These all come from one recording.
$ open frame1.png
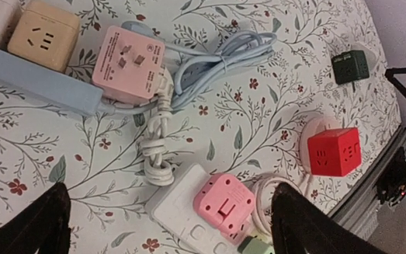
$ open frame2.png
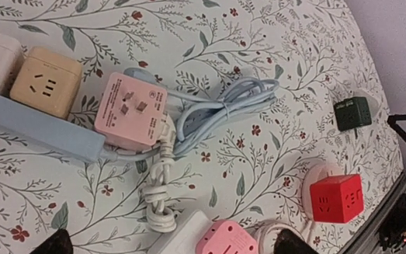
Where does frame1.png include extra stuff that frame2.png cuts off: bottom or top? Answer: bottom
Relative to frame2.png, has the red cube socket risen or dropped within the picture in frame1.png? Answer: risen
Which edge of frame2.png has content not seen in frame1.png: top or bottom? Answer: top
